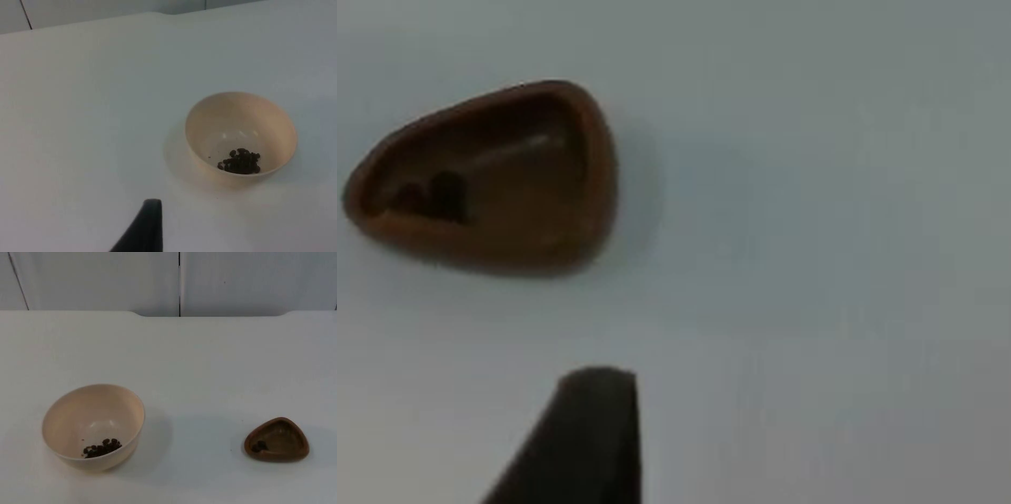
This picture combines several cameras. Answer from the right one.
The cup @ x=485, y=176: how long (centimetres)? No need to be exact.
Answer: That's around 9 cm.
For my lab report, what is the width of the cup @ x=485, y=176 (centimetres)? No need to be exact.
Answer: Best guess: 6 cm.
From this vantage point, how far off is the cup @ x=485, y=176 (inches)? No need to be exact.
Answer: Estimated at 19 in.
